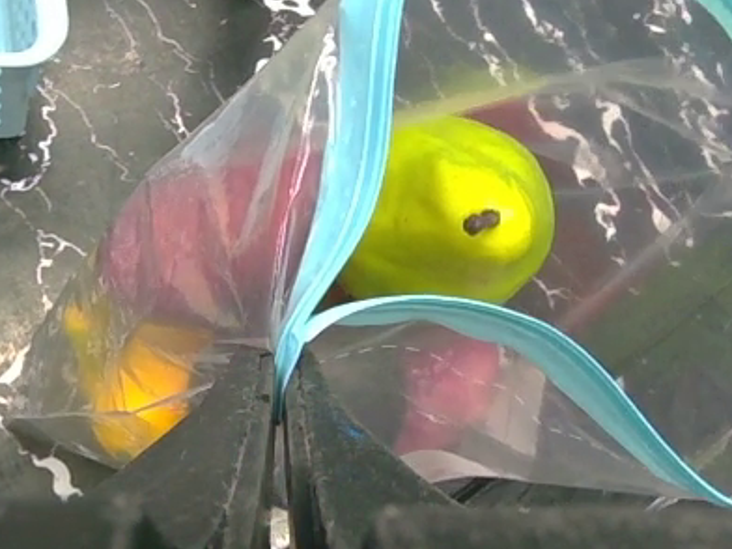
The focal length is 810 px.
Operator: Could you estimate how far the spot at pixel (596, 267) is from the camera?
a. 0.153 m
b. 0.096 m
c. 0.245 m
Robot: c.
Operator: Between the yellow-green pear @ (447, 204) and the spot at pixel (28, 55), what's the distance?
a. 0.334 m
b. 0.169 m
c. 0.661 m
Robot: b.
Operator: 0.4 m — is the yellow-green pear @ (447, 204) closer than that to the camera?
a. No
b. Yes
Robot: b.
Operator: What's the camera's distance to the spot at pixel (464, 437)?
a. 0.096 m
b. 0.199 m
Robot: b.
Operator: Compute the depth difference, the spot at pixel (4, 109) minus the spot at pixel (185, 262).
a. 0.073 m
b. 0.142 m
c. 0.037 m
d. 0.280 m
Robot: b.
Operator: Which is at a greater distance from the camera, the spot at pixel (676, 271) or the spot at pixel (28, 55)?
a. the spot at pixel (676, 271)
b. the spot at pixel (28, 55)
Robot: b.
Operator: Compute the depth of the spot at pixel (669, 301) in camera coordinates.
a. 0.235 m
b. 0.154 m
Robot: a.
